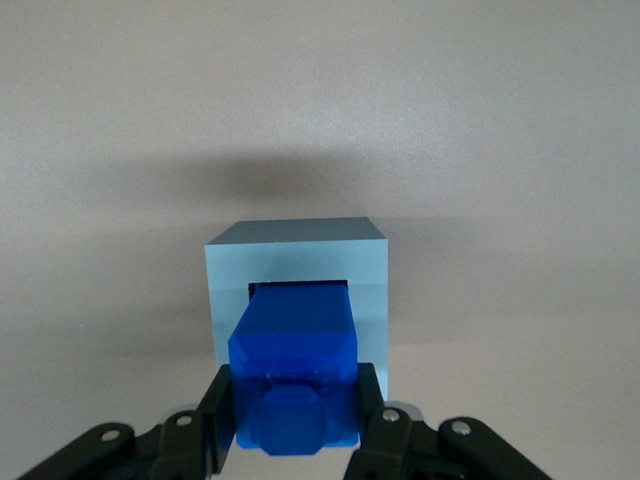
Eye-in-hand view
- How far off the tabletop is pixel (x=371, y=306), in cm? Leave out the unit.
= 7.5
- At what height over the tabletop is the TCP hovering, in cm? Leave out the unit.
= 11.9
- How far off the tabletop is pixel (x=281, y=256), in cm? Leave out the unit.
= 7.7
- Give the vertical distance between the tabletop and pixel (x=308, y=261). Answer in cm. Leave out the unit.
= 7.7
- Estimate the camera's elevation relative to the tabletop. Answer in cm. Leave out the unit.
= 26.2
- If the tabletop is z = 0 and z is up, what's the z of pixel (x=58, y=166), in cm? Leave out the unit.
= 0.0
